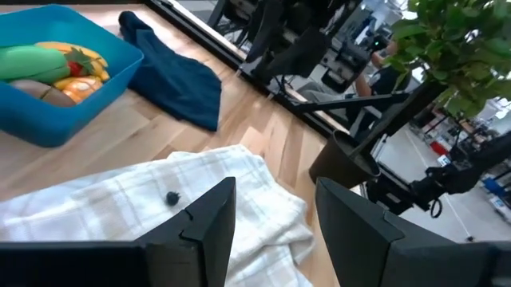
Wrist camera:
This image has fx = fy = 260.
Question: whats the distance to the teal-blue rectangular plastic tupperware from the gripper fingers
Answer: Roughly 25.3 cm.

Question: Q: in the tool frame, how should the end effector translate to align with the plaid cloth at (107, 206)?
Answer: 14.9 cm to the left; 7.8 cm down.

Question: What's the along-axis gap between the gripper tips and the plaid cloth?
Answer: Roughly 10.7 cm.

